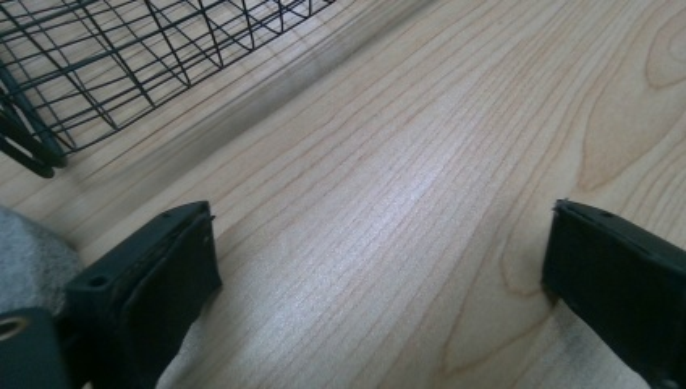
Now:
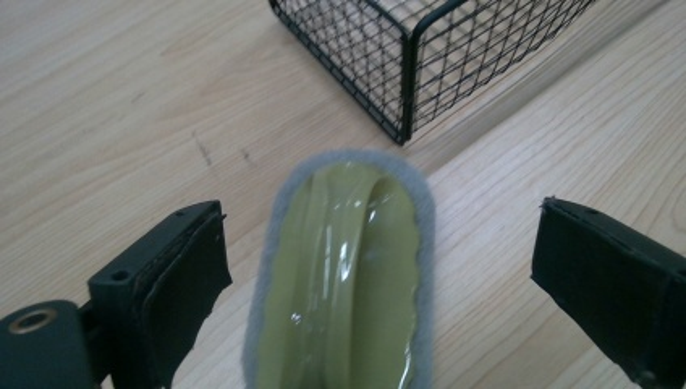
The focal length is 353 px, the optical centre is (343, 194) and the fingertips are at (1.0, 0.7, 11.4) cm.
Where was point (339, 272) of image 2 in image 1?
out of view
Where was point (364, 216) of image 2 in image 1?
out of view
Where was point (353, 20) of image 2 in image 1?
out of view
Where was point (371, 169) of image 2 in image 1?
out of view
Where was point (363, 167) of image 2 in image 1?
out of view
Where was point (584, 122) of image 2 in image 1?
[380, 119]
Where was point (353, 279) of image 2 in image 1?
out of view
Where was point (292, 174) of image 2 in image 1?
out of view
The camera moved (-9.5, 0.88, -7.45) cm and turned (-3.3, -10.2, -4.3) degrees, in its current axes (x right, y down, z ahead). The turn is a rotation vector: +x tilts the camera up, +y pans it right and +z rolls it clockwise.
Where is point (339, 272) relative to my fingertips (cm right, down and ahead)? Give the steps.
In image 1: out of view, so can't triangulate
Depth by eye ≈ 11.9 cm
Right of the camera = (x − centre x) × depth / focal length = (339 − 343) × 11.9 / 353 = -0.1 cm
Down from the camera = (y − centre y) × depth / focal length = (272 − 194) × 11.9 / 353 = 2.6 cm
From the fingertips = (right, down, depth) − fingertips = (-0.1, 2.6, 11.9) − (1.0, 0.7, 11.4) = (-1.1, 1.9, 0.5) cm
Between the fingers? no
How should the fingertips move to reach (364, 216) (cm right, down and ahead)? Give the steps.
In image 1: out of view, so can't triangulate
Depth by eye ≈ 13.1 cm
Right of the camera = (x − centre x) × depth / focal length = (364 − 343) × 13.1 / 353 = 0.8 cm
Down from the camera = (y − centre y) × depth / focal length = (216 − 194) × 13.1 / 353 = 0.8 cm
From the fingertips = (right, down, depth) − fingertips = (0.8, 0.8, 13.1) − (1.0, 0.7, 11.4) = (-0.2, 0.1, 1.7) cm
Between the fingers? no
